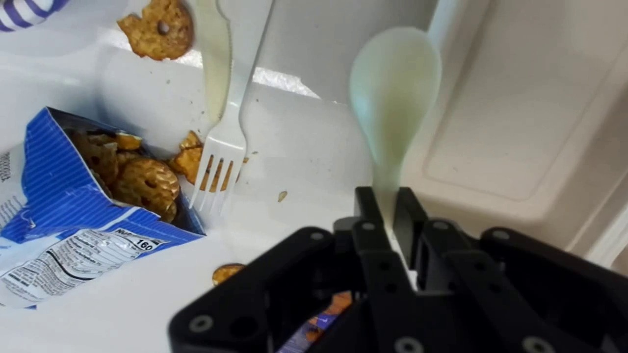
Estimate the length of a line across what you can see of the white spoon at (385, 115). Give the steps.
Real span ≈ 3.4 cm
Edge pixels: (349, 100), (419, 130)
Span in pixels = √((419 − 349)² + (130 − 100)²) = 76 px
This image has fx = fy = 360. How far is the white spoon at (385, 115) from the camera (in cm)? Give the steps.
Distance from the camera = focal length × real span ÷ span in pixels = 360 × 3.4 ÷ 76 = 16.1 cm
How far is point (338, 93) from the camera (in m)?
0.219
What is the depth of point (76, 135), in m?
0.231
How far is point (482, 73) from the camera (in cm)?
20.6
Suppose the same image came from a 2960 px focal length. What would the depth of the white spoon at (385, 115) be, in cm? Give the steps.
Distance from the camera = focal length × real span ÷ span in pixels = 2960 × 3.4 ÷ 76 = 132.4 cm
